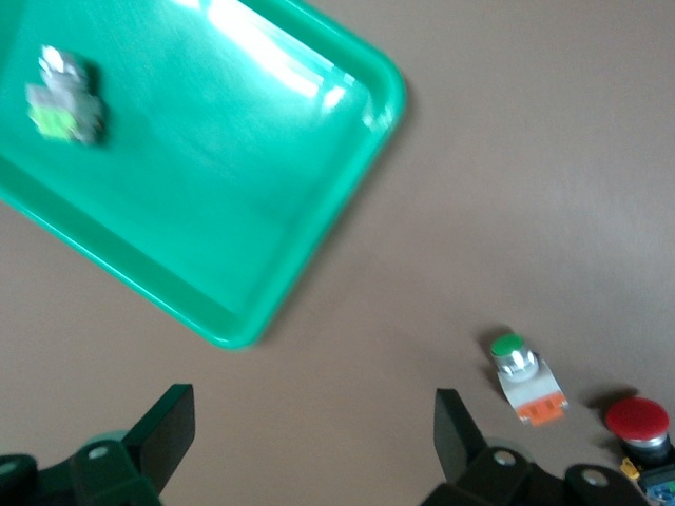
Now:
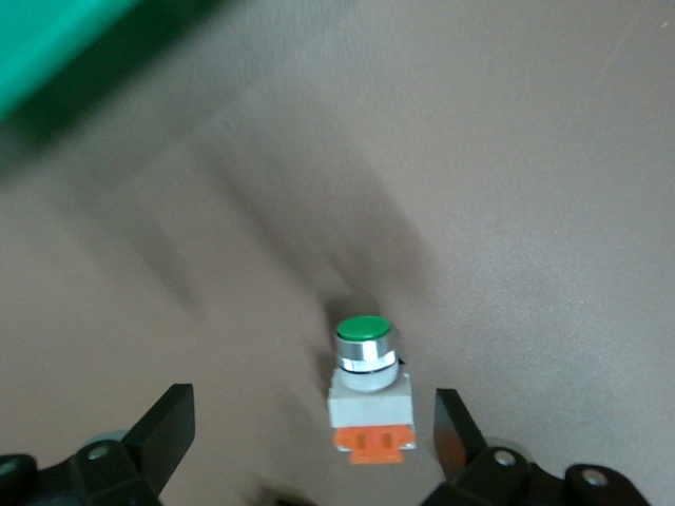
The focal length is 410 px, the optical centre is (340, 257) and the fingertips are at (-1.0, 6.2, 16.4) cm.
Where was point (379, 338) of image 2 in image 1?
[519, 348]
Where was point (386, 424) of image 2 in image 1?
[544, 395]
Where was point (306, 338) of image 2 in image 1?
[472, 361]
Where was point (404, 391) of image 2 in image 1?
[547, 372]
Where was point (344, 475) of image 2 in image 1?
[531, 435]
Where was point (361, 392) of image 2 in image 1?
[521, 382]
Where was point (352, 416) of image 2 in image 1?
[522, 398]
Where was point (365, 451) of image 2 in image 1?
[538, 415]
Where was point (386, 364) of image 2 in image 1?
[530, 360]
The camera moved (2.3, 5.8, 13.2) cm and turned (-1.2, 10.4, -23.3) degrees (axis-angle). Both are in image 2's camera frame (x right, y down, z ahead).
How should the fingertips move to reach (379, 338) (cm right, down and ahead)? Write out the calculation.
Same point in image 1: (519, 348)
Lens distortion: small
Without the rotation = (519, 348) rotated by (1.2, -10.4, 23.3) degrees = (392, 380)
Parallax in y = 380 - 338 = 42 px
Pixels from centre = 380 - 257 = 123 px
Depth = (focal length · move down - pixels from centre · move ahead) / parallax = (410 · 5.8 - 123 · 13.2) / 42 = (2378 - 1623.6) / 42 = 754.4 / 42 = 18.0 cm
Right of the camera = (x - centre x) · depth / focal length = (379 - 340) · 18.0 / 410 = 1.7 cm
Down from the camera = (y - centre y) · depth / focal length = (338 - 257) · 18.0 / 410 = 3.6 cm
Offset = (right, down, depth) - fingertips = (1.7, 3.6, 18.0) - (-1.0, 6.2, 16.4) = (2.7, -2.6, 1.6) cm
Between the fingers? no
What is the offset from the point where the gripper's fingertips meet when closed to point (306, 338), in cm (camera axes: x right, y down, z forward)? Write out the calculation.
Same point in image 1: (472, 361)
Lens distortion: small
Without the rotation = (472, 361) rotated by (1.2, -10.4, 23.3) degrees = (347, 377)
Parallax in x = 347 - 306 = 41 px
Pixels from centre = 347 - 340 = 7 px
Depth = (focal length · move right - pixels from centre · move ahead) / parallax = (410 · 2.3 - 7 · 13.2) / 41 = (943 - 92.4) / 41 = 850.6 / 41 = 20.7 cm
Right of the camera = (x - centre x) · depth / focal length = (306 - 340) · 20.7 / 410 = -1.7 cm
Down from the camera = (y - centre y) · depth / focal length = (338 - 257) · 20.7 / 410 = 4.1 cm
Offset = (right, down, depth) - fingertips = (-1.7, 4.1, 20.7) - (-1.0, 6.2, 16.4) = (-0.7, -2.1, 4.3) cm
Between the fingers? no
